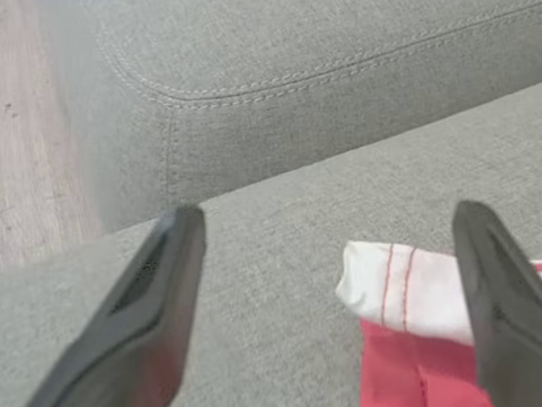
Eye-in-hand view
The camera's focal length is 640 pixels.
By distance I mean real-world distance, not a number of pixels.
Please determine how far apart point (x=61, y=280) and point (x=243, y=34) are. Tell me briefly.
Just about 20.3 centimetres.
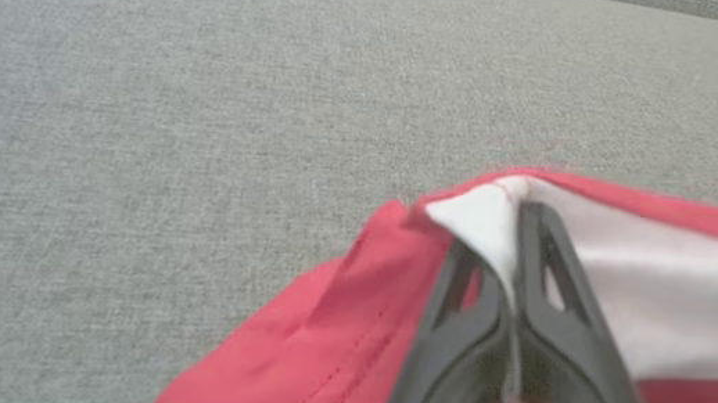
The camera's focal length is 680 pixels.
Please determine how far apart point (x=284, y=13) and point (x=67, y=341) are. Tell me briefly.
Just about 16.6 centimetres.
